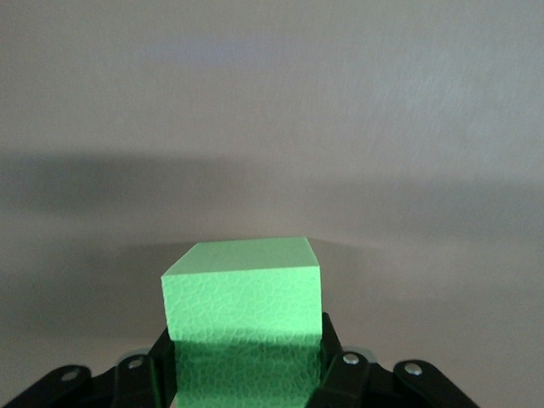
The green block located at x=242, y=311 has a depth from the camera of 122 millimeters.
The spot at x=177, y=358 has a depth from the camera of 131 millimeters.
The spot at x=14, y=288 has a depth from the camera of 192 millimeters.
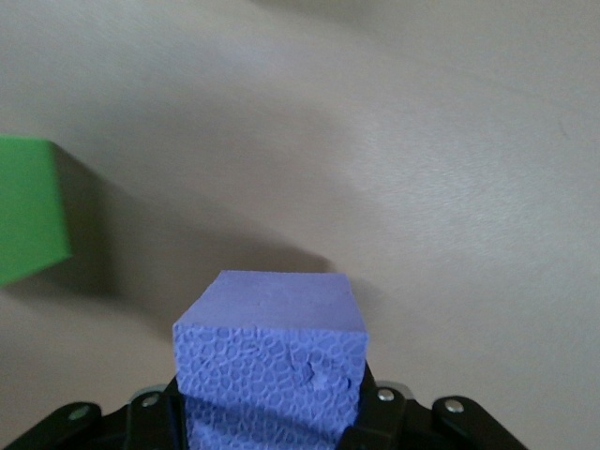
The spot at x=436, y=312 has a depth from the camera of 188 millimeters.
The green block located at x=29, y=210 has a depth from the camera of 161 millimeters.
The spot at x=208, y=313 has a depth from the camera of 117 millimeters.
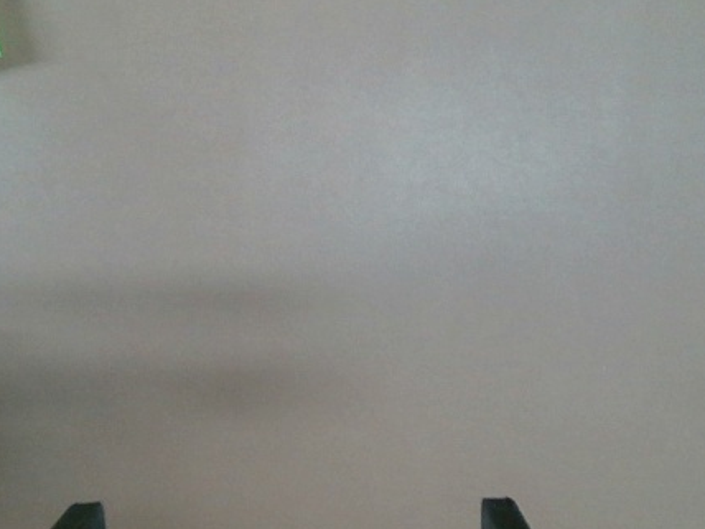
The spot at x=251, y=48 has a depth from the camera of 559 millimeters.
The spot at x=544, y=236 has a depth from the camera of 579 millimeters.
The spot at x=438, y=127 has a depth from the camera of 568 millimeters.
